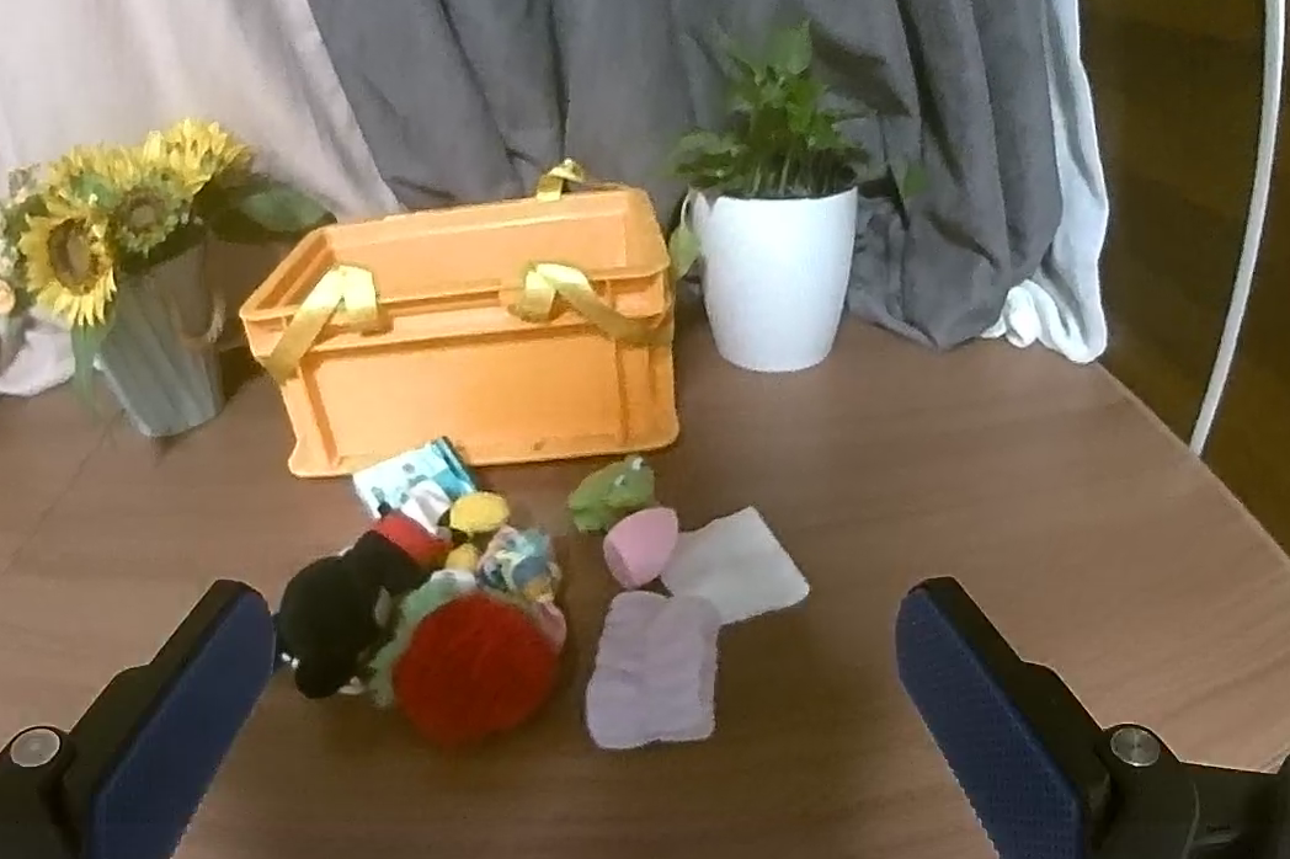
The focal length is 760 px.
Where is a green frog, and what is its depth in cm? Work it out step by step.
Position in the image: (612, 494)
Edges: (570, 518), (654, 471)
Apparent span = sqrt((654 - 570)^2 + (518 - 471)^2) = 96 px
Real span ≈ 6.2 cm
Distance = focal length * real span / apparent span = 760 * 6.2 / 96 = 49.1 cm
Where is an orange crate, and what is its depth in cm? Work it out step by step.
Position in the image: (474, 352)
Edges: (251, 352), (674, 312)
Apparent span = sqrt((674 - 251)^2 + (352 - 312)^2) = 425 px
Real span ≈ 28.6 cm
Distance = focal length * real span / apparent span = 760 * 28.6 / 425 = 51.1 cm
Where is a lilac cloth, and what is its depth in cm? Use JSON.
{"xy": [655, 672], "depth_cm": 31.7}
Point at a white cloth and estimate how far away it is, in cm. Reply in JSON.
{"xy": [739, 561], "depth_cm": 42.3}
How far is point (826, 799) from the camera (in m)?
0.287
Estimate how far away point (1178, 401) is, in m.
0.460
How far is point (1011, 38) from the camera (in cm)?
48.7
